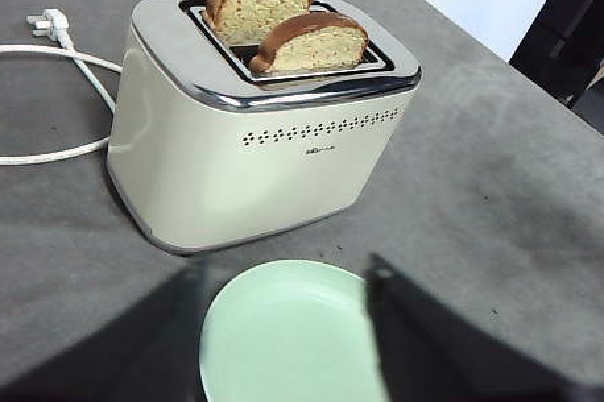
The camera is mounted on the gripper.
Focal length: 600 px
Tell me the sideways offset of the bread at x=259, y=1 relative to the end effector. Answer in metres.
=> 0.024 m left
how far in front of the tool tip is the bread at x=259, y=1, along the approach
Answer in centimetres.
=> roughly 38.9 cm
